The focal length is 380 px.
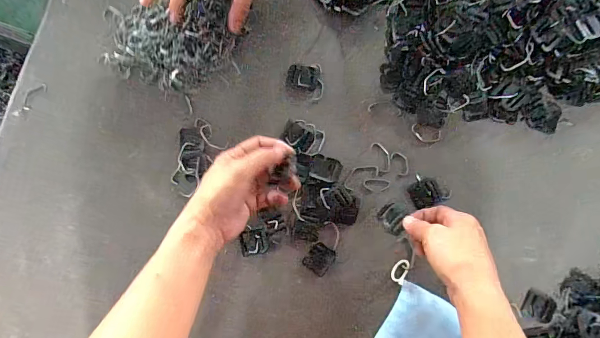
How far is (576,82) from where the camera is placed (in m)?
0.436

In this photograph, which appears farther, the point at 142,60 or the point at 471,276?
the point at 142,60

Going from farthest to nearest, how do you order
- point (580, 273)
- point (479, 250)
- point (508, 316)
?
point (580, 273), point (479, 250), point (508, 316)

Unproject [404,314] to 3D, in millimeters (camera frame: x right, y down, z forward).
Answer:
(113, 156, 408)

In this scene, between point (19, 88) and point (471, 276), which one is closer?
point (471, 276)

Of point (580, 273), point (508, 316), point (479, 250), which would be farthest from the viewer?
point (580, 273)

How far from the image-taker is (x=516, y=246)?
17.58 inches

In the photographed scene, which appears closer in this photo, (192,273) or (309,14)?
(192,273)

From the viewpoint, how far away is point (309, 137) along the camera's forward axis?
44.7cm

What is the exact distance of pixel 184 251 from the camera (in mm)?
305

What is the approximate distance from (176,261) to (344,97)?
0.880ft

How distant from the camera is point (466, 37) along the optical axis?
0.436 metres

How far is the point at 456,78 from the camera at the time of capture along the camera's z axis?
44.4cm

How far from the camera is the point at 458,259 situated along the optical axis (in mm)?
317

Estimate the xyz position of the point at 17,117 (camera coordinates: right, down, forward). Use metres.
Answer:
(-0.340, -0.063, 0.456)

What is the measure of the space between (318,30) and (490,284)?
0.325 meters

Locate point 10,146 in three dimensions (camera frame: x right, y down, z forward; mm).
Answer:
(-351, -28, 458)

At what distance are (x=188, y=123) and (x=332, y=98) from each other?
174 mm

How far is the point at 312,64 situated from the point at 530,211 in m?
0.312

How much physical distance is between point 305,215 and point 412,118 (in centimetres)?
17.1

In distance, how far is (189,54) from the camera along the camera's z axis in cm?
43.8

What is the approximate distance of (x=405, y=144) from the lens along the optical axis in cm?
44.7

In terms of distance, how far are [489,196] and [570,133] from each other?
118 millimetres
